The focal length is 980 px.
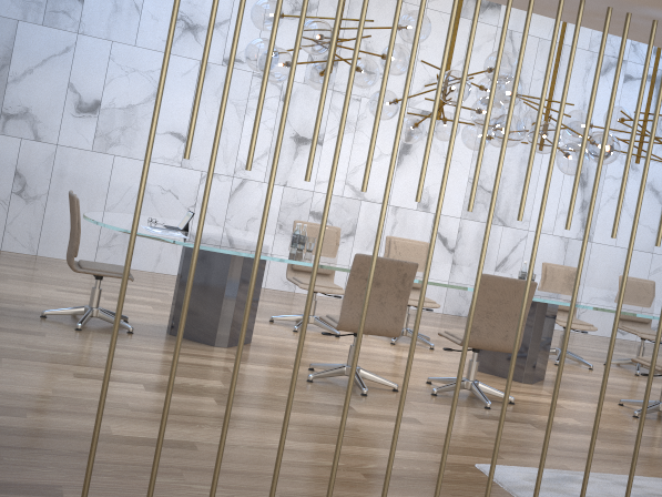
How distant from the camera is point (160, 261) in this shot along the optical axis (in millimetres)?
11504

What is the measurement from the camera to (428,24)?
26.4 ft

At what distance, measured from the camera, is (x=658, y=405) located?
8.23 meters

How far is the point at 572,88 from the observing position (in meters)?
12.8

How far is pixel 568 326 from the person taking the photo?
430 centimetres

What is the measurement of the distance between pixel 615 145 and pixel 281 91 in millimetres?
4608

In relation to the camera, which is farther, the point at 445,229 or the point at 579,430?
the point at 445,229

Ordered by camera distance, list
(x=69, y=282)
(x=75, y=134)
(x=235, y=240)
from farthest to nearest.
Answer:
(x=75, y=134), (x=69, y=282), (x=235, y=240)

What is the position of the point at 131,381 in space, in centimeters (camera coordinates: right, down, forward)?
(-125, 83, 629)

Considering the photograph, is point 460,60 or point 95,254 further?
point 460,60

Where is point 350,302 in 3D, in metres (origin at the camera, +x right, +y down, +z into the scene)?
(0.15, 0.38, 7.07)

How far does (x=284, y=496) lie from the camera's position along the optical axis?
466 centimetres

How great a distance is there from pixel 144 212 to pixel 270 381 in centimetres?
488

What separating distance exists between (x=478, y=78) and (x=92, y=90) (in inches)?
187

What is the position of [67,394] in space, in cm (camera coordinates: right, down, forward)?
(-149, 82, 573)

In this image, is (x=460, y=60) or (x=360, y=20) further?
(x=460, y=60)

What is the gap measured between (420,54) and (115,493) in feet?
28.7

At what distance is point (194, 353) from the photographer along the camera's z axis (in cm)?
747

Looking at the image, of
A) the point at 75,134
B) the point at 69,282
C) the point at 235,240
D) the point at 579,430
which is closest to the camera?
the point at 579,430

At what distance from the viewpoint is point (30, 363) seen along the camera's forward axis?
6284mm

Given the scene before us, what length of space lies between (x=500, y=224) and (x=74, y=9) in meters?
5.85

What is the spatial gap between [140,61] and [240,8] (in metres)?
7.75

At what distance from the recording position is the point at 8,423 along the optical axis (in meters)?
5.02
